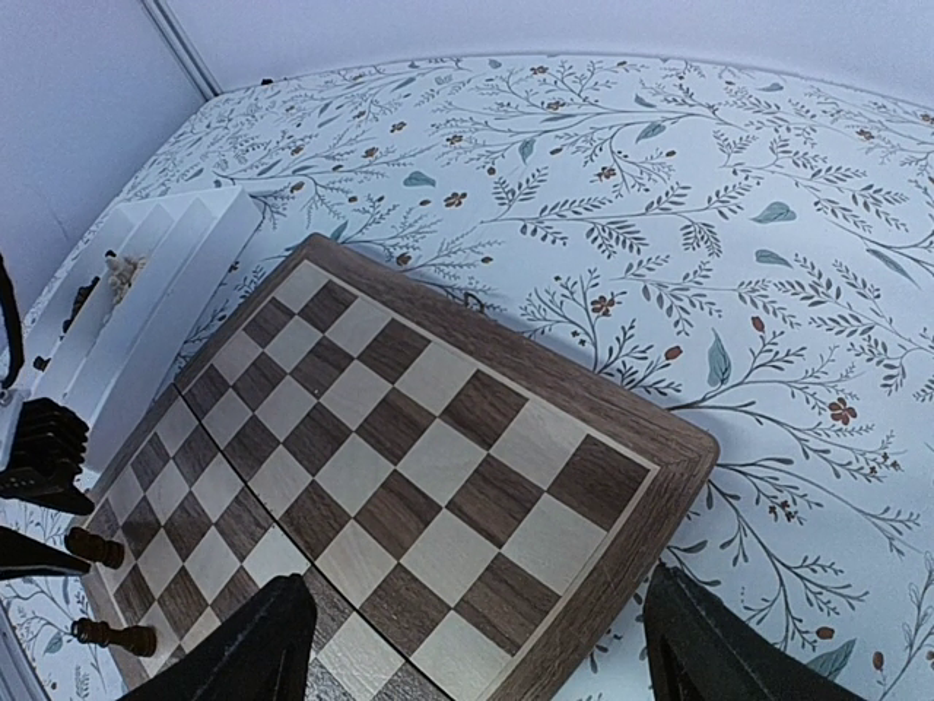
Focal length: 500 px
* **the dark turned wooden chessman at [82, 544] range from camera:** 0.203 meters
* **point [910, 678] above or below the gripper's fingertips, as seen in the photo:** Below
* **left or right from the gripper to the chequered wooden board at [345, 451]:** Left
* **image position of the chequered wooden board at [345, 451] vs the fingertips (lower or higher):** Higher
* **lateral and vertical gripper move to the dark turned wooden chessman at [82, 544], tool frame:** Left by 0.216 meters, down by 0.098 meters
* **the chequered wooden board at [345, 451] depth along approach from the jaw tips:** 0.123 meters
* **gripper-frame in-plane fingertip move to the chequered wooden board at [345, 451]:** Left by 0.060 meters, down by 0.054 meters
